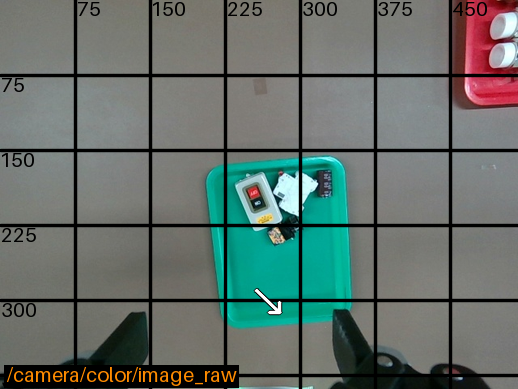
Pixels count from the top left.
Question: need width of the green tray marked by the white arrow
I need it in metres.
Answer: 0.266 m

